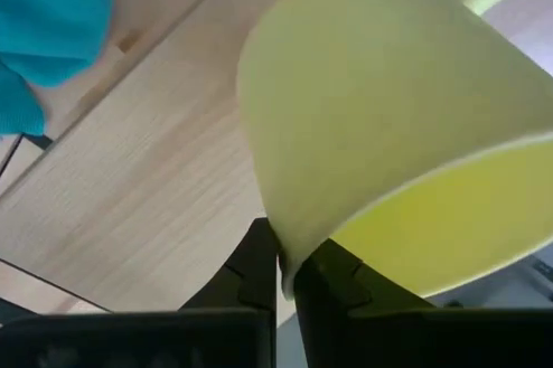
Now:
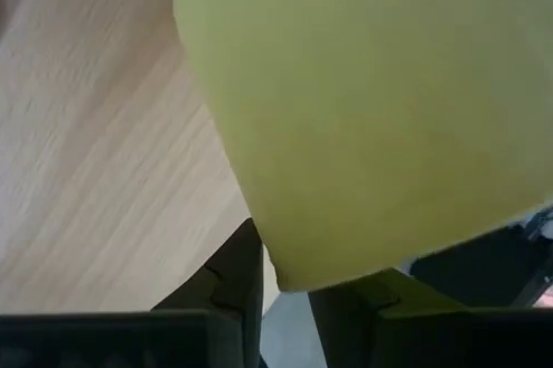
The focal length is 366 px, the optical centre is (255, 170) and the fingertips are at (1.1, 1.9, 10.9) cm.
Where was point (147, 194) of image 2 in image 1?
[198, 205]
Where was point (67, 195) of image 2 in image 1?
[139, 190]
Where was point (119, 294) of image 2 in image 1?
[144, 289]
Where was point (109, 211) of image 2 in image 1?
[164, 213]
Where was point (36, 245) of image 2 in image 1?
[101, 225]
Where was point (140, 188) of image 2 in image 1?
[194, 199]
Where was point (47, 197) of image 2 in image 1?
[124, 187]
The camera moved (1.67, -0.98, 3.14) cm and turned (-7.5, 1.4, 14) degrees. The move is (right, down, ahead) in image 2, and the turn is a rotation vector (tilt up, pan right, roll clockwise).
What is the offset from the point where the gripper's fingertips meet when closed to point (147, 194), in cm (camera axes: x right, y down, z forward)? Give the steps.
In image 1: (198, 205)
Lens distortion: small
Corrected for the turn = (198, 205) rotated by (7.5, -1.4, -14) degrees = (194, 171)
Parallax in x = 194 - 147 = 47 px
Pixels from centre = 194 - 255 = -61 px
Depth = (focal length · move right - pixels from centre · move ahead) / parallax = (366 · 1.67 - (-61) · 3.14) / 47 = (611.22 - (-191.54)) / 47 = 802.76 / 47 = 17.1 cm
Right of the camera = (x - centre x) · depth / focal length = (147 - 255) · 17.1 / 366 = -5.0 cm
Down from the camera = (y - centre y) · depth / focal length = (194 - 170) · 17.1 / 366 = 1.1 cm
Offset = (right, down, depth) - fingertips = (-5.0, 1.1, 17.1) - (1.1, 1.9, 10.9) = (-6.1, -0.8, 6.2) cm
Would the fingertips close on that exact spot? no
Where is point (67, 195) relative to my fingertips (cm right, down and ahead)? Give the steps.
In image 1: (139, 190)
Lens distortion: small
Corrected for the turn = (139, 190) rotated by (7.5, -1.4, -14) degrees = (132, 171)
Parallax in x = 132 - 67 = 65 px
Pixels from centre = 132 - 255 = -123 px
Depth = (focal length · move right - pixels from centre · move ahead) / parallax = (366 · 1.67 - (-123) · 3.14) / 65 = (611.22 - (-386.22)) / 65 = 997.44 / 65 = 15.3 cm
Right of the camera = (x - centre x) · depth / focal length = (67 - 255) · 15.3 / 366 = -7.9 cm
Down from the camera = (y - centre y) · depth / focal length = (195 - 170) · 15.3 / 366 = 1.0 cm
Offset = (right, down, depth) - fingertips = (-7.9, 1.0, 15.3) - (1.1, 1.9, 10.9) = (-9.0, -0.9, 4.4) cm
Would the fingertips close on that exact spot? no
